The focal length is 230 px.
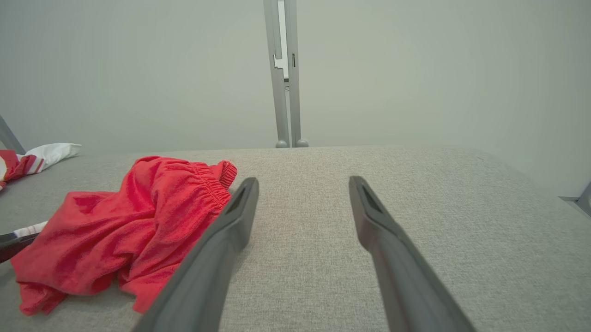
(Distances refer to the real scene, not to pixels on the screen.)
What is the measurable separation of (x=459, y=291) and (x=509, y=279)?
53 mm

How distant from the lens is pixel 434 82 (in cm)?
64.9

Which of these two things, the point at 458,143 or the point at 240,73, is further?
the point at 458,143

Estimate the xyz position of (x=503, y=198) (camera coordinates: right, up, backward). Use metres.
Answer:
(0.269, -0.044, -0.285)

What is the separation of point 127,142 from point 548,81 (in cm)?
133.8

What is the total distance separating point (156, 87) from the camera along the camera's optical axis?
2.233ft

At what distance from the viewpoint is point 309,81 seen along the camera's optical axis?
67.0cm

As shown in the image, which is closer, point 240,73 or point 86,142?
point 240,73

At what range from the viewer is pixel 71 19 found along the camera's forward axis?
0.58 meters

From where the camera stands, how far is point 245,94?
2.261ft

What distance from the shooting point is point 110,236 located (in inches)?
6.91

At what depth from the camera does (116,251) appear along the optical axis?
6.86 inches

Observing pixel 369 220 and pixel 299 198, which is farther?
pixel 299 198

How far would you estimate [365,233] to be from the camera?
84mm

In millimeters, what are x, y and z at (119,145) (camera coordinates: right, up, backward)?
(-615, 70, -780)

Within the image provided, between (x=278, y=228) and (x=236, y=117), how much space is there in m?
0.56

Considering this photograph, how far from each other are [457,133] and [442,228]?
0.62 metres
